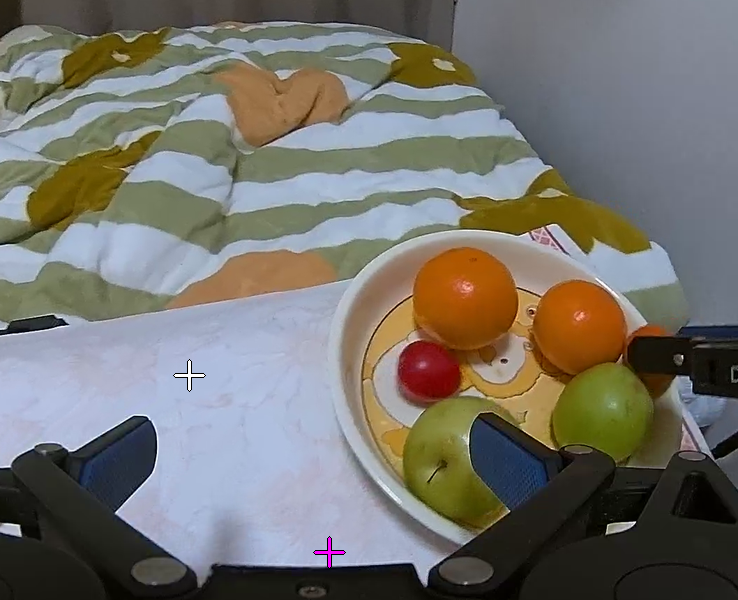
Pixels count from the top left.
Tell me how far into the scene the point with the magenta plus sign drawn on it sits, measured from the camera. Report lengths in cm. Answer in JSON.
{"result_cm": 21.4}
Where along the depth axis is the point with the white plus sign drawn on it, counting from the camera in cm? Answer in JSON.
{"result_cm": 26.3}
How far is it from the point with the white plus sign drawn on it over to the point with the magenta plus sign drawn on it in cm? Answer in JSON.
{"result_cm": 11.8}
